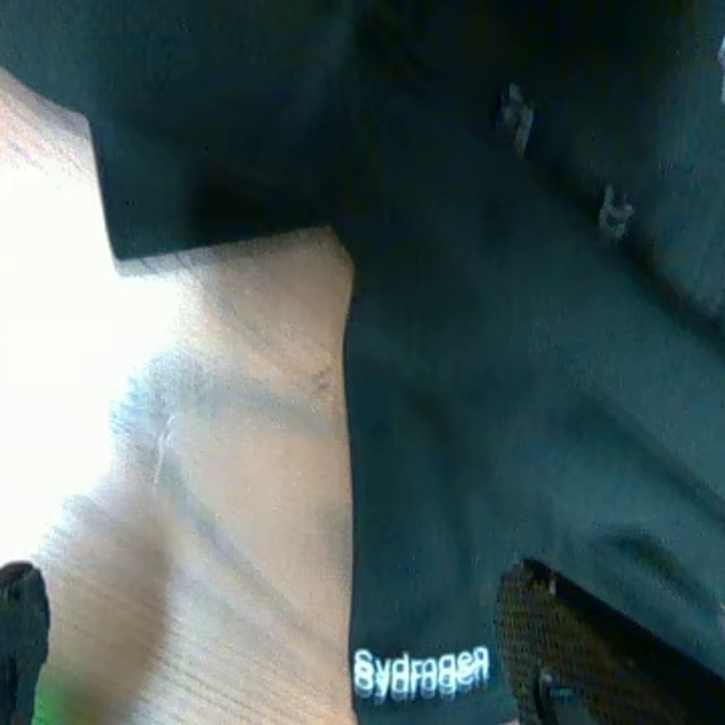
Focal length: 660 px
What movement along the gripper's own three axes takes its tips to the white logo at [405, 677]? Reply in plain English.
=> 5.2 centimetres right, 14.9 centimetres down and 10.3 centimetres forward in the gripper frame.
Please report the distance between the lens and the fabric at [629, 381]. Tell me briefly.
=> Approximately 22.3 centimetres.
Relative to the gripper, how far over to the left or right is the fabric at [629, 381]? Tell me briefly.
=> 12.2 centimetres right, roughly.
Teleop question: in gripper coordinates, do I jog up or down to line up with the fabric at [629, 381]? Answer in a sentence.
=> In the gripper frame, pointing straight at the fabric at [629, 381] requires the gripper to move down.
